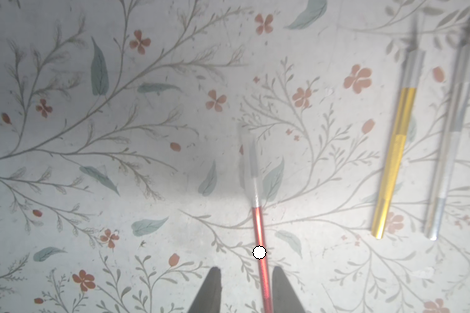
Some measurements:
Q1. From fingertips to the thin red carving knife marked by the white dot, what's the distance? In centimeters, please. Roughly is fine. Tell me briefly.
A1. Looks like 6 cm.

